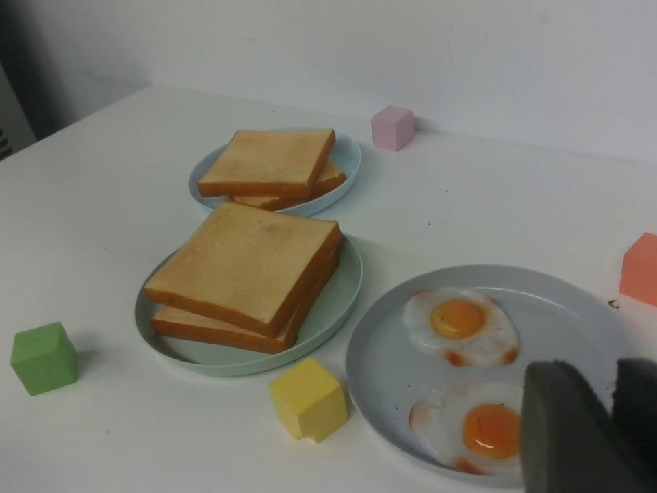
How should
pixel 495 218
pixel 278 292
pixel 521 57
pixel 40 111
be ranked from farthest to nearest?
1. pixel 40 111
2. pixel 521 57
3. pixel 495 218
4. pixel 278 292

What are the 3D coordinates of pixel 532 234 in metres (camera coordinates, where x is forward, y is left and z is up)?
(0.533, -0.176, 0.010)

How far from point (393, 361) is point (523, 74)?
33.8 centimetres

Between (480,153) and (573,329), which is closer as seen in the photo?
(573,329)

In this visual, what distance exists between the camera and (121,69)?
99.2 cm

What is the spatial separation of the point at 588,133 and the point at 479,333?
11.07 inches

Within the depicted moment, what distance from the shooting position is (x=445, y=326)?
447 millimetres

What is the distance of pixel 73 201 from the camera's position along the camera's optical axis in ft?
2.357

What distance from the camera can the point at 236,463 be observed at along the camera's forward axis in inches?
15.63

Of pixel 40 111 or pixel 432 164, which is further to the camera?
pixel 40 111

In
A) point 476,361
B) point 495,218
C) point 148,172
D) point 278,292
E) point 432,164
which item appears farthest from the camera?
point 148,172

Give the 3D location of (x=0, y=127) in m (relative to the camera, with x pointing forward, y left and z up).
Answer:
(1.060, 0.548, 0.198)

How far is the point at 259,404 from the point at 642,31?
0.440 m

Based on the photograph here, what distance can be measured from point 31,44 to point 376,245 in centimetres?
84.9

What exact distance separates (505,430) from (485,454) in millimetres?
20

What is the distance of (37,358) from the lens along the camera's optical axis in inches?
18.07

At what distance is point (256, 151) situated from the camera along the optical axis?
658 mm

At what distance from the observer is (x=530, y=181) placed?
0.599m

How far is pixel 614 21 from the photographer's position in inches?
21.03

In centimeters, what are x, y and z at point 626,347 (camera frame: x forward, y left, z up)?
(40.5, -19.6, -6.7)

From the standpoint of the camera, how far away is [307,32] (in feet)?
2.416

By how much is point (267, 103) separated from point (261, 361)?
0.490 meters

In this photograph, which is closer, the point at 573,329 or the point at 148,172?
the point at 573,329
